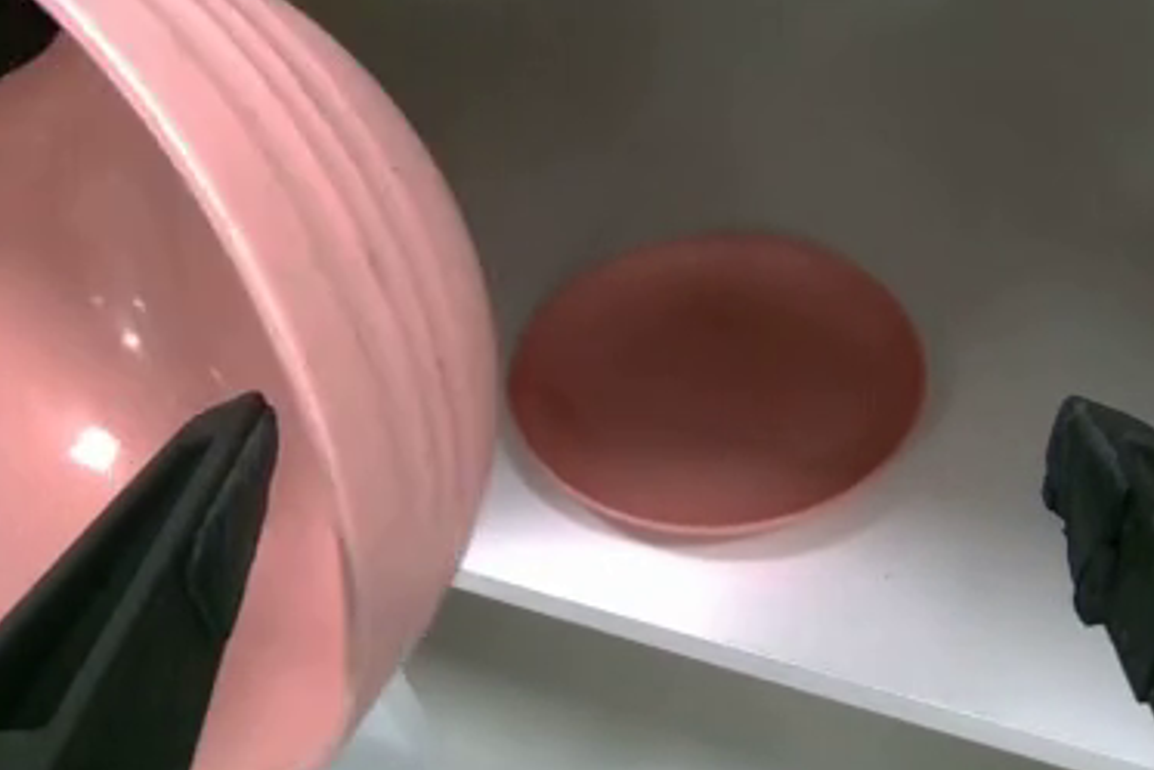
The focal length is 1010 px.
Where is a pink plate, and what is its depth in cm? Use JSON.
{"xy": [710, 388], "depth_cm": 38.2}
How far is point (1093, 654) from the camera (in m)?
0.304
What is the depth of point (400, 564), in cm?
13.8
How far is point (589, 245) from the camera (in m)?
0.445
